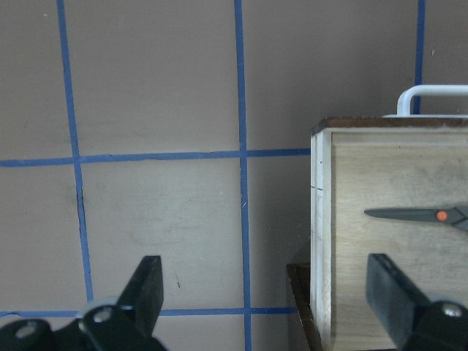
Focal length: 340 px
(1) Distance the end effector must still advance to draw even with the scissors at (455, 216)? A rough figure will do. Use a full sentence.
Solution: The along-axis distance from the fingertips to the scissors at (455, 216) works out to 21 cm.
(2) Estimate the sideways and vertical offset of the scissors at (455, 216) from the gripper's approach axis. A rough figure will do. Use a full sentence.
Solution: To line the gripper up with the scissors at (455, 216) in its own frame, it should move 22 cm to the right and 5 cm down.
